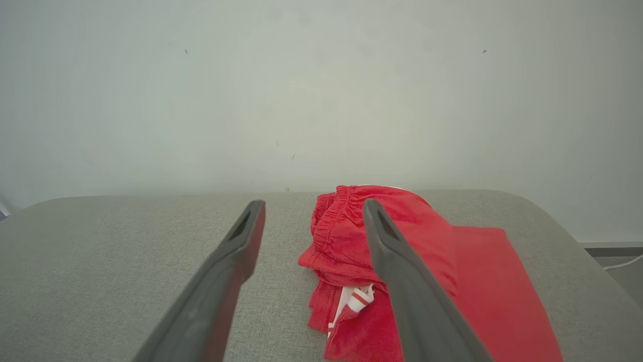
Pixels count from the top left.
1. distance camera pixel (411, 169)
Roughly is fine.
Its depth is about 22 inches.
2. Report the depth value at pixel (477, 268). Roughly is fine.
10 inches.
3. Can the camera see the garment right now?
Yes
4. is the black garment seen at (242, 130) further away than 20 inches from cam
I'd need a view that shows the black garment, and this one doesn't.
